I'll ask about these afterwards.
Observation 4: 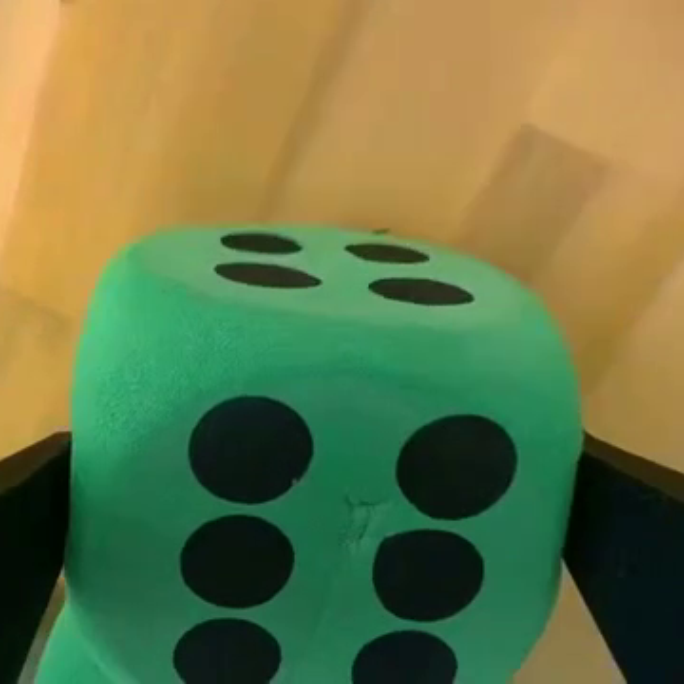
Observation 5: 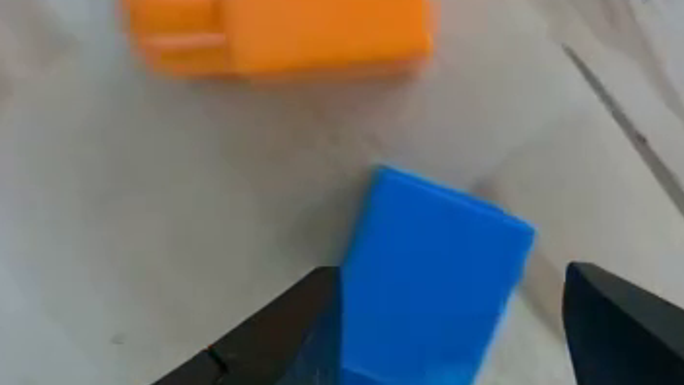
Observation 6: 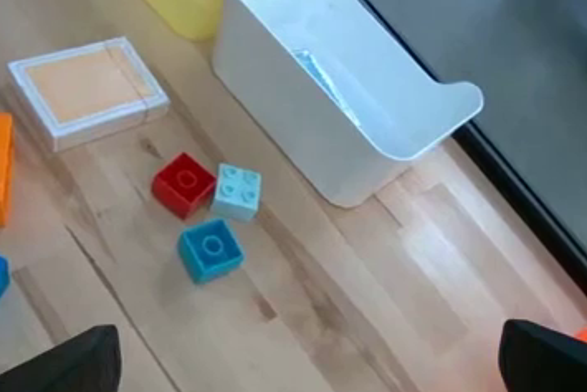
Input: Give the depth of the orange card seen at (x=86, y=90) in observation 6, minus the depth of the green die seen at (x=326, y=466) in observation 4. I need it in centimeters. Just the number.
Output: 29.5
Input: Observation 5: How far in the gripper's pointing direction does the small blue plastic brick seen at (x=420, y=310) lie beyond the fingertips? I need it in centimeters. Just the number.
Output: 0.8
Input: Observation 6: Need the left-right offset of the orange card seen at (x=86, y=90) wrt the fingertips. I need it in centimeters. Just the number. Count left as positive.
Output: +14.2
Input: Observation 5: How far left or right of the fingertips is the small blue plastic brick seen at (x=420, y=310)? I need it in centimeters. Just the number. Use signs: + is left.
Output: +0.8
